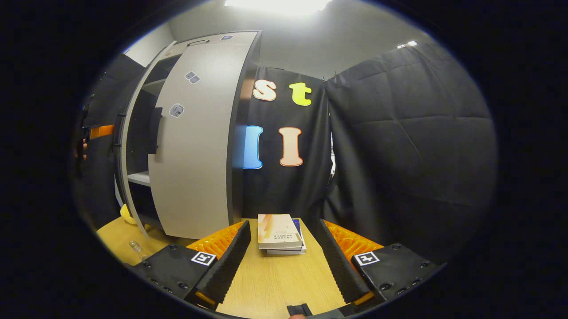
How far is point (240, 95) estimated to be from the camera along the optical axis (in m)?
0.36

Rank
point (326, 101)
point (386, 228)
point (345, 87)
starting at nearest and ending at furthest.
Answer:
point (386, 228), point (345, 87), point (326, 101)

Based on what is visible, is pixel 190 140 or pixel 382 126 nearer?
pixel 190 140

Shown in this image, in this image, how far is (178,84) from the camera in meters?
0.28

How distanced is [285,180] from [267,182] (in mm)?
122

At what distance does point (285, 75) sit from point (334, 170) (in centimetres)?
96.0

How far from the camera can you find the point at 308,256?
47.1 cm

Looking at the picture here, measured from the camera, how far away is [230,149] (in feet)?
1.20

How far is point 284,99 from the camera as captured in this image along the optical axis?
3.070 feet

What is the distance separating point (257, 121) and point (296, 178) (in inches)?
19.82

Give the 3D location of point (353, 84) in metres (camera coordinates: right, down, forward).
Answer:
(0.483, -0.614, 0.752)

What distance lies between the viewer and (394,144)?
52.2 cm

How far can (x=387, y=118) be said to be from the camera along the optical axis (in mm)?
548

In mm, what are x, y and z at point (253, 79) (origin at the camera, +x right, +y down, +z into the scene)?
(-147, -451, 552)

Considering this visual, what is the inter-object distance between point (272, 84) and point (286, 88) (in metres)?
0.12

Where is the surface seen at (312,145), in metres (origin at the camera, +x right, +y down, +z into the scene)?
(0.202, -0.139, 0.992)

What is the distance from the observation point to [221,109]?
1.110ft

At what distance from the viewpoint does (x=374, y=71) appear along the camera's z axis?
57.4 centimetres

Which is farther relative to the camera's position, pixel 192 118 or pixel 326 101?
pixel 326 101

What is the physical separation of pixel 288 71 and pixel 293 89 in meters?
0.23

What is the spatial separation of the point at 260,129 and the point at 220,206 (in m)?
0.59

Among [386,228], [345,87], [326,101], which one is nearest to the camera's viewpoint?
[386,228]

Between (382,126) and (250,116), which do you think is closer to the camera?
(382,126)
